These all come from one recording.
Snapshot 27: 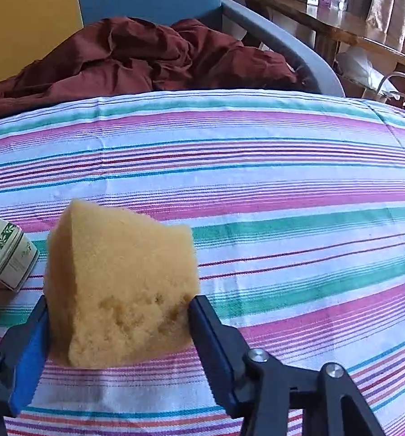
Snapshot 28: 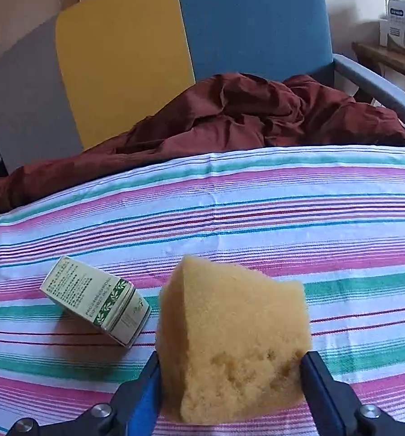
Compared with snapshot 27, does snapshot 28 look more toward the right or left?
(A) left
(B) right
(A) left
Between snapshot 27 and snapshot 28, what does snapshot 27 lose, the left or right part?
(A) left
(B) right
(A) left
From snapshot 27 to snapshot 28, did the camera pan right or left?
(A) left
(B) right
(A) left
